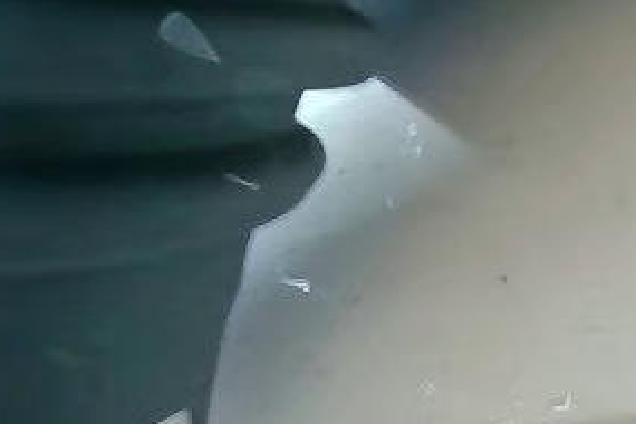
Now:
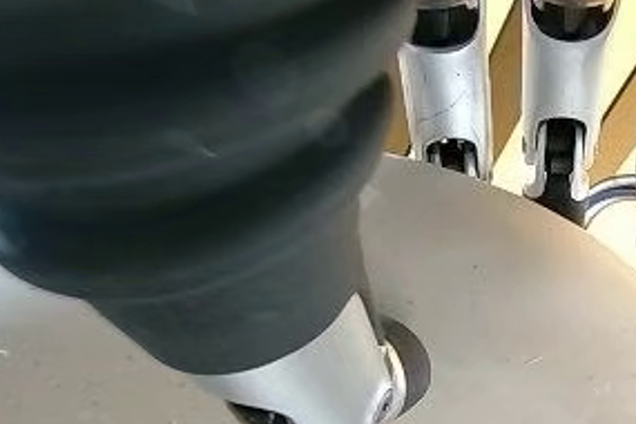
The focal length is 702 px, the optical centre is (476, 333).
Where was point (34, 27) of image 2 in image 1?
on the gripper
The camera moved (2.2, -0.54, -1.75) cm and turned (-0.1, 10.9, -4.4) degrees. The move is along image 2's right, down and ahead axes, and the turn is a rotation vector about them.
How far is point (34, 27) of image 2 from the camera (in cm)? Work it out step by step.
Match in image 1: it moves with the camera, so can't triangulate
Depth by eye ≈ 4.4 cm
